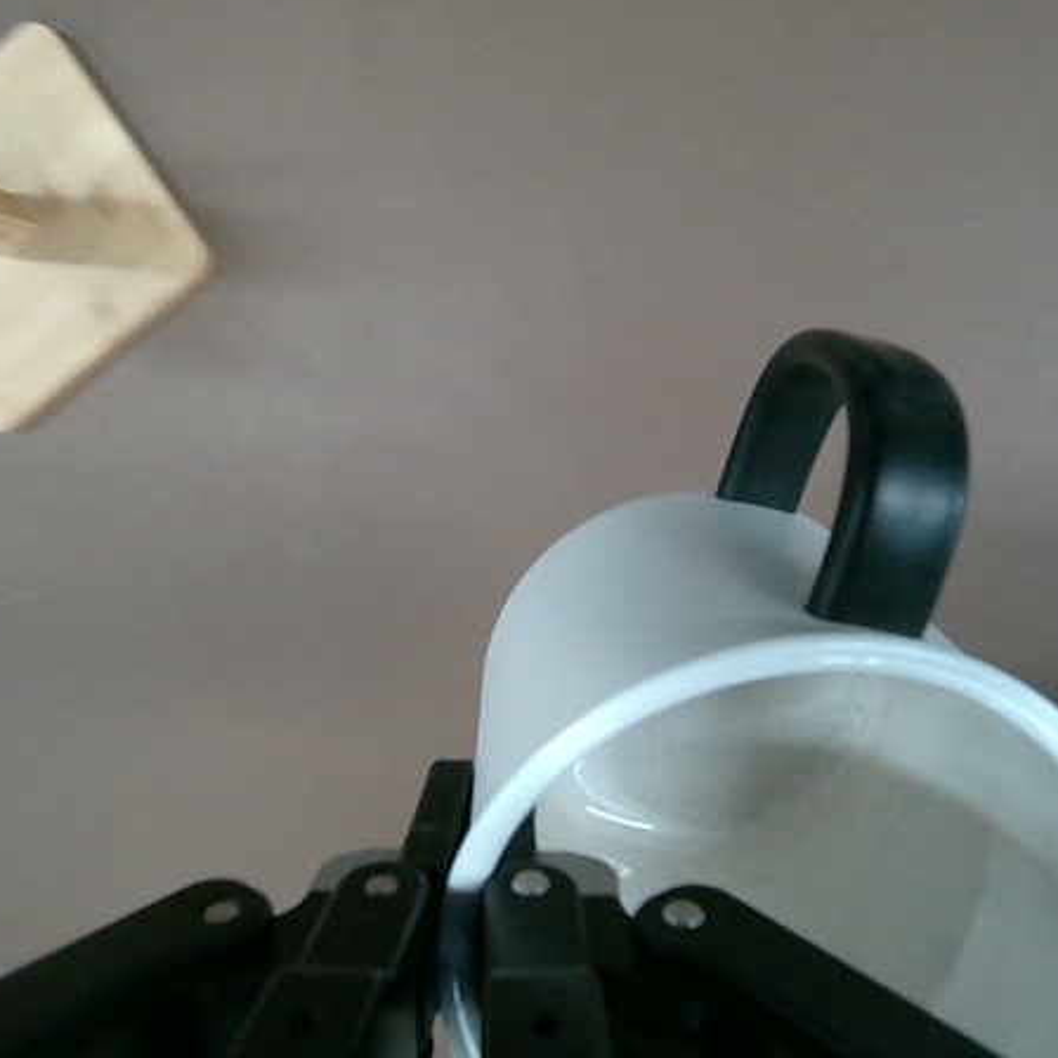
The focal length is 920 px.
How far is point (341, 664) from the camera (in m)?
0.486
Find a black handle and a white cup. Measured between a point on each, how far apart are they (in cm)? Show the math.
Black handle: at (903, 497), depth: about 11.4 cm
White cup: at (1004, 856), depth: about 15.0 cm
Offset across the image: about 6.7 cm
Depth offset = 15.0 - 11.4 = 3.6 cm
Total distance = sqrt(offset across the image^2 + depth offset^2) = sqrt(6.7^2 + 3.6^2) = 7.6 cm
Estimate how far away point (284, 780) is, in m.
0.495
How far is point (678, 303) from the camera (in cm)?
45.0
